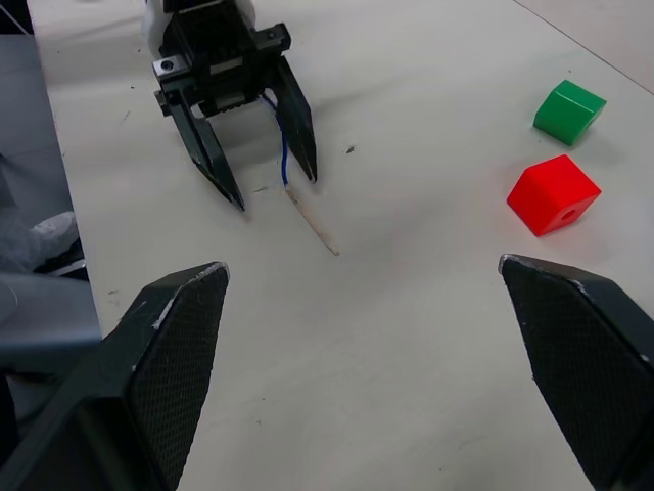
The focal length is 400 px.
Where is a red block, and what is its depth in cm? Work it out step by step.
Pixel: (553, 193)
Edges: (523, 221), (579, 167)
Size in the image = √((579 - 523)² + (221 - 167)²) = 78 px
Real size ≈ 4.0 cm
Distance from the camera = focal length × real size / size in the image = 400 × 4.0 / 78 = 20.5 cm
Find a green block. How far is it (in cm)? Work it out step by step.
Pixel: (570, 107)
Edges: (546, 99), (590, 125)
Size in the image = √((590 - 546)² + (125 - 99)²) = 51 px
Real size ≈ 3.1 cm
Distance from the camera = focal length × real size / size in the image = 400 × 3.1 / 51 = 24.3 cm
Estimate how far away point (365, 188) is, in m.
0.233
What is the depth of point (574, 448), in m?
0.075
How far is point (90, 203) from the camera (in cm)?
22.9
